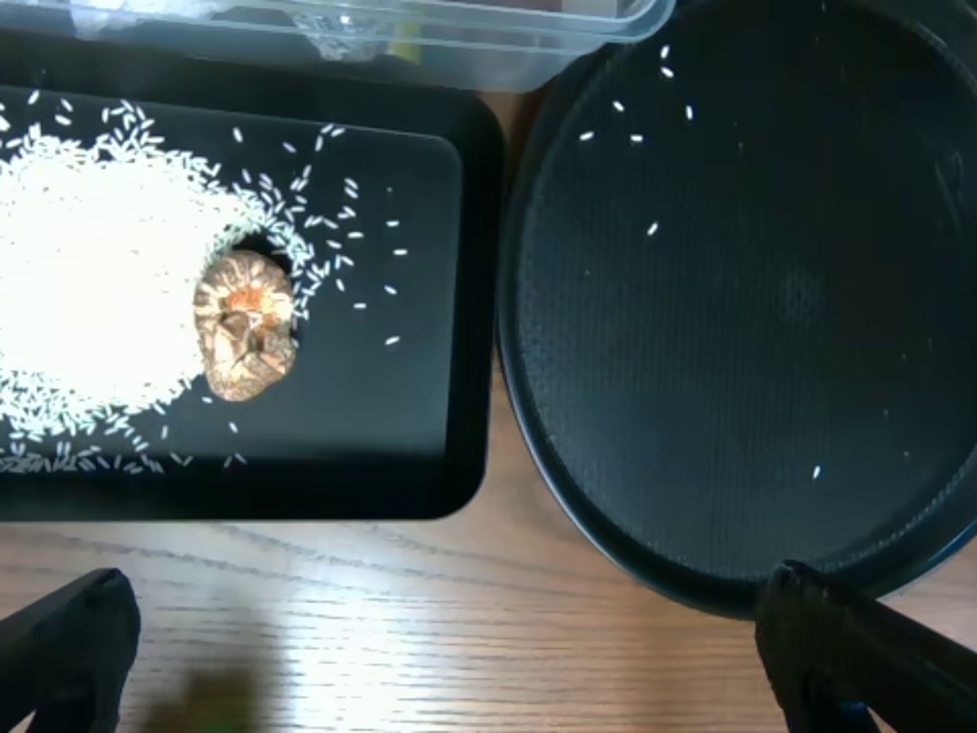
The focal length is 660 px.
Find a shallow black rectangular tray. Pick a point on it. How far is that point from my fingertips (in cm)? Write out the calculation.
Where the fingertips would meet: pixel (443, 601), depth ~ 9.5 cm
Shallow black rectangular tray: pixel (365, 434), depth ~ 32.3 cm
Forward = object depth - fingertip depth = 32.3 - 9.5 = 22.8 cm
Right of the fingertips ~ -4.0 cm
Down from the fingertips ~ -0.1 cm
Straight-line distance = sqrt(forward**2 + right**2 + down**2) = sqrt(22.8**2 + (-4.0)**2 + (-0.1)**2) = 23.1 cm
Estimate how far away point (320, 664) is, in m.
0.329
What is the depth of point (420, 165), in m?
0.315
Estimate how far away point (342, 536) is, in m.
0.326
